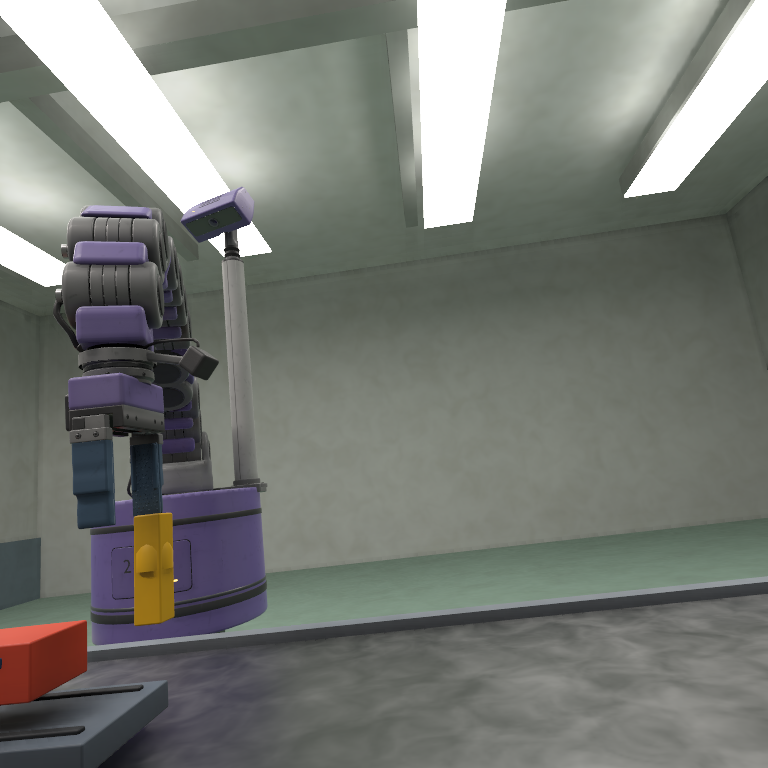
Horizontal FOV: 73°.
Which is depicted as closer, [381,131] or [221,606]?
[221,606]

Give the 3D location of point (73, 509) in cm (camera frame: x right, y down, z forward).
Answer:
(-513.9, 207.7, 854.3)

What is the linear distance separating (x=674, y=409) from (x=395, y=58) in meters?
6.56

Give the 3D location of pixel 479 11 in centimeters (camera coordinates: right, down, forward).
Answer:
(61.1, -238.3, 330.2)

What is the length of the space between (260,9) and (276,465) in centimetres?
626.9

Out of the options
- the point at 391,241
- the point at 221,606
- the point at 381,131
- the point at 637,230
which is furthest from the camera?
the point at 637,230

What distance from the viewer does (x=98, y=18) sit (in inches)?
119.97

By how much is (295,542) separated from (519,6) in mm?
7219

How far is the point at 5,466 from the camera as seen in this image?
8.07 m

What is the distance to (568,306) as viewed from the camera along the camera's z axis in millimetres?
8412

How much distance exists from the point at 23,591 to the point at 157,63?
26.399 ft

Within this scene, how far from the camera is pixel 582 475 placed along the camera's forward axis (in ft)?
25.95

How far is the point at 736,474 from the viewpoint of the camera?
7710 mm

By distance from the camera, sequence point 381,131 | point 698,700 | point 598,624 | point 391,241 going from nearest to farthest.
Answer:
point 698,700 < point 598,624 < point 381,131 < point 391,241

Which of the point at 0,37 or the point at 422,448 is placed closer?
the point at 0,37

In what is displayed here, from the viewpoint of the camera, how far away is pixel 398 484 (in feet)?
26.69

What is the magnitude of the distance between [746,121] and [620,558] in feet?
17.47

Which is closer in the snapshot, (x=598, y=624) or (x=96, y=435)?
(x=96, y=435)

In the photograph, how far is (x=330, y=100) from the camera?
196.57 inches

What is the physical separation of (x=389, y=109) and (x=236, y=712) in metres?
5.63

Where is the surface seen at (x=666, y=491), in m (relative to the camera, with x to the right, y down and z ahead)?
(4.244, 1.615, 7.756)

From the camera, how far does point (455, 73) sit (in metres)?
3.79

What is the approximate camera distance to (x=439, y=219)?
19.280ft
